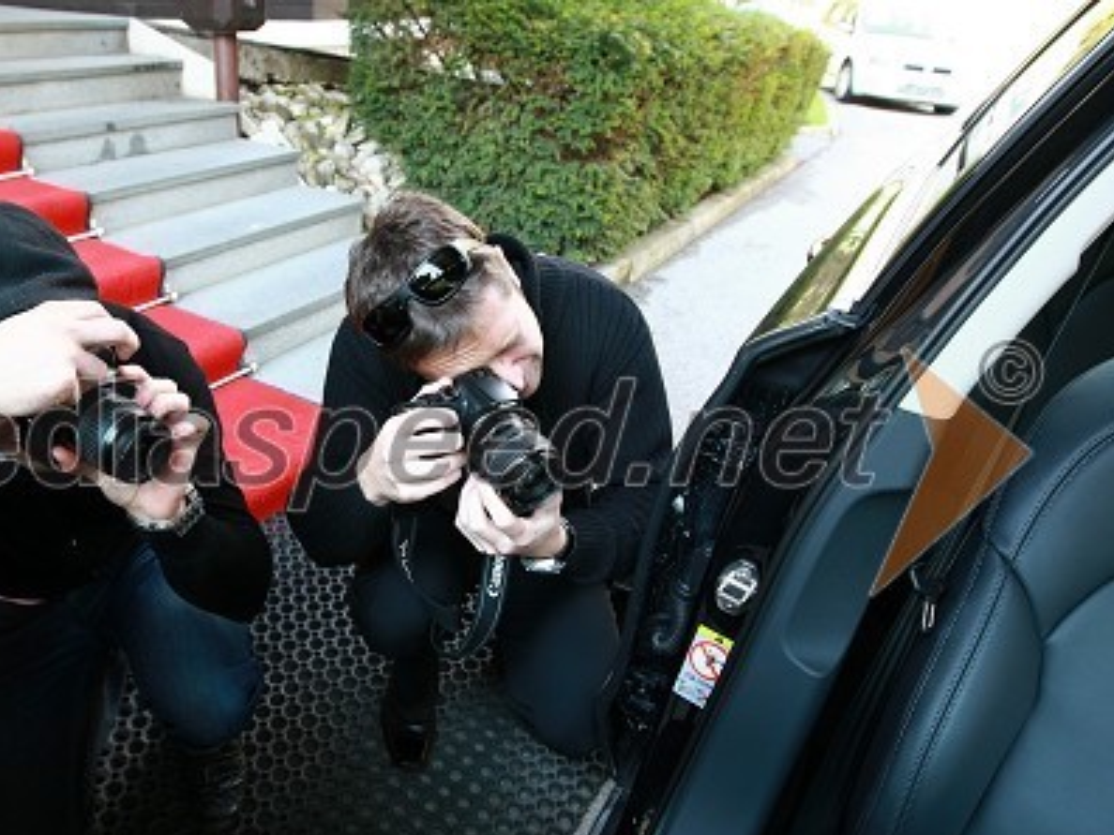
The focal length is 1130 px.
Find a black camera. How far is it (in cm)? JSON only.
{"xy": [499, 439], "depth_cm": 118.2}
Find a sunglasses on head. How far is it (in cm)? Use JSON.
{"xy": [420, 290], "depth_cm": 123.4}
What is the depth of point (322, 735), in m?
1.686
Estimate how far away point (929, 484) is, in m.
1.032
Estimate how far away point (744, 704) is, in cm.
106.9
